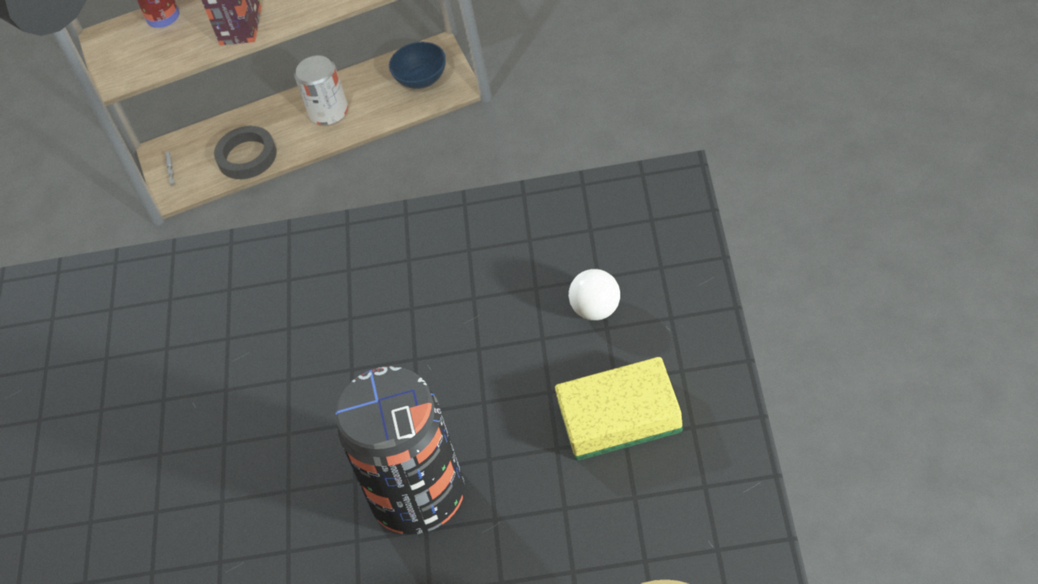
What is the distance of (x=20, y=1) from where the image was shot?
2.450 ft

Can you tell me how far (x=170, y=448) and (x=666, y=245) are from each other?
44.5 cm

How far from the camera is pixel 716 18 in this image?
2711 mm

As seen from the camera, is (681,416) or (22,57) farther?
(22,57)

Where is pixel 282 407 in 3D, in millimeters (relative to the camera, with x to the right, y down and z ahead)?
(-194, 94, 1206)

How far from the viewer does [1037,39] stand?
2564 mm

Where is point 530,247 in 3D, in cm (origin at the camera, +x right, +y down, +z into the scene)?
(1.0, -3.8, 127.1)

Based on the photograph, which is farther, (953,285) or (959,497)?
(953,285)

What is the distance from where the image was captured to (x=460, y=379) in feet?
3.929

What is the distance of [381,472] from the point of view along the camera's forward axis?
1038 mm

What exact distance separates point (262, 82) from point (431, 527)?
1816mm

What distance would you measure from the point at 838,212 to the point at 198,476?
1471mm

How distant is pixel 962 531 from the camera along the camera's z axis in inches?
79.72

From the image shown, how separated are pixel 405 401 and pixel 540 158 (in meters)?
1.557

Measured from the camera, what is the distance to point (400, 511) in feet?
3.549

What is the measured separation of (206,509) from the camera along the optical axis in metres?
1.156

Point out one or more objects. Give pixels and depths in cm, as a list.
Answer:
- jar (400, 450): 102.4 cm

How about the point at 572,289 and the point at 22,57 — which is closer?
the point at 572,289
